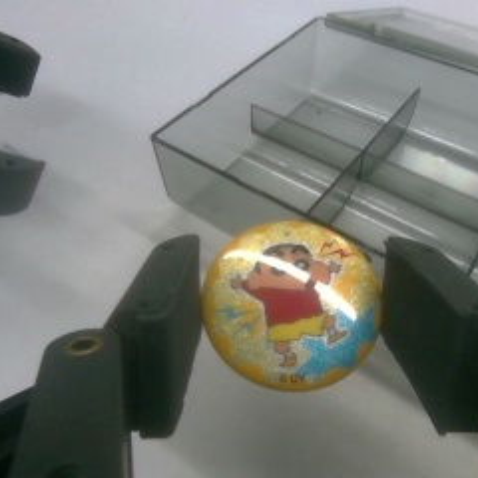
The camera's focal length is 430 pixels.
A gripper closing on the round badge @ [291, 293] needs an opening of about 1.4 inches.
